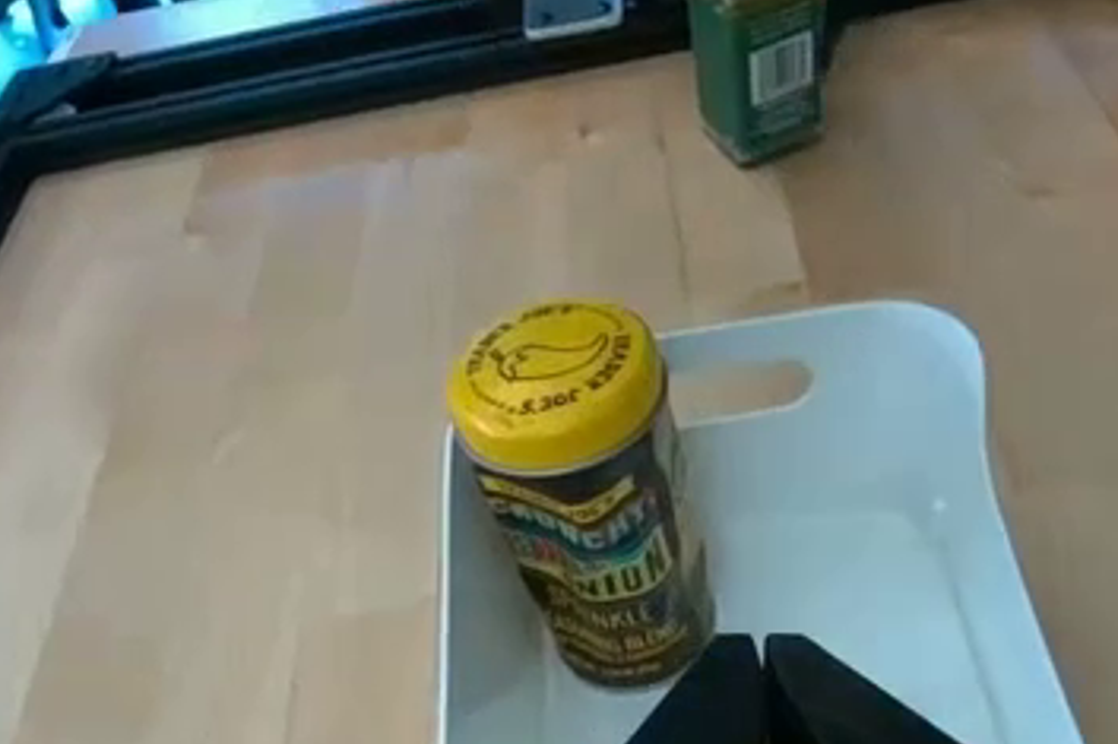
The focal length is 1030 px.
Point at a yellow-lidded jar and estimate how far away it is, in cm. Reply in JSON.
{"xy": [555, 381], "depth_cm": 22.1}
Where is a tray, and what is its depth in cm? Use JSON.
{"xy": [837, 479], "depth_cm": 31.4}
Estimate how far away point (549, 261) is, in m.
0.431
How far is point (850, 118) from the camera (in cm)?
46.0
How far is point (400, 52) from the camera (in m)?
0.529
